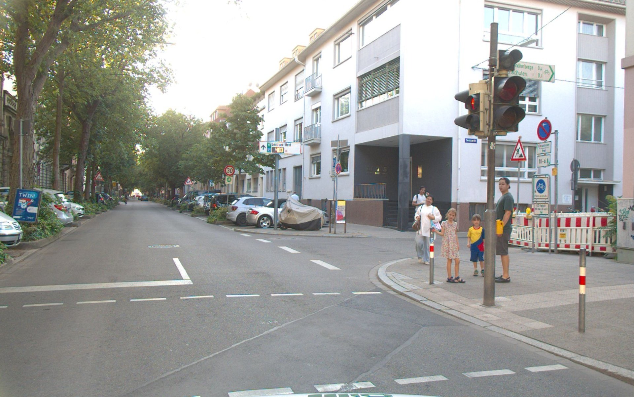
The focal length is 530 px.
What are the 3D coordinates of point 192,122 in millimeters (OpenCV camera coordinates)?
(-15204, -8122, 62251)

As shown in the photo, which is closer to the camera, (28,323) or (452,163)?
(28,323)

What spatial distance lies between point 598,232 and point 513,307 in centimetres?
810

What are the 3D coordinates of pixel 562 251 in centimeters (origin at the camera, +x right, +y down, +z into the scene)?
(696, 154, 1545)

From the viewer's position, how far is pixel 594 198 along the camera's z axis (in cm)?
2734

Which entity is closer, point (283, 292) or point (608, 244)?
point (283, 292)

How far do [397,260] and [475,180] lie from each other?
13.0 m

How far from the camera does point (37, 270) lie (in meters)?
10.6

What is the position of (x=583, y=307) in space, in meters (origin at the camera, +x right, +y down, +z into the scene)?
(3.64, 1.49, 7.43)

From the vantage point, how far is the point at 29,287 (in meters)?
8.52

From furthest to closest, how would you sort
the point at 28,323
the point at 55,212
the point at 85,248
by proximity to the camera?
the point at 55,212 → the point at 85,248 → the point at 28,323

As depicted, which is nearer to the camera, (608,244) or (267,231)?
(608,244)

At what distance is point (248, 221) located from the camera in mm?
25393

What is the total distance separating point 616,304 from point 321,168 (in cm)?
2611

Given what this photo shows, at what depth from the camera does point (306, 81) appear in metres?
35.1

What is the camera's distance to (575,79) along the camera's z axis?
26.2 meters

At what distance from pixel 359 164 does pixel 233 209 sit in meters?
6.97

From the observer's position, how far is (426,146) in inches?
1031

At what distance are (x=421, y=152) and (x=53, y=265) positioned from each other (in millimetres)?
18991

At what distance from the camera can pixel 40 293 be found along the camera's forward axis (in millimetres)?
8030

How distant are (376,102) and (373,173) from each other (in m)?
4.01

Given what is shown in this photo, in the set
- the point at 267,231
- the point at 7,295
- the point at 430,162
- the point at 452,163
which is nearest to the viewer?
the point at 7,295

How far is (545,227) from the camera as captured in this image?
15799 millimetres
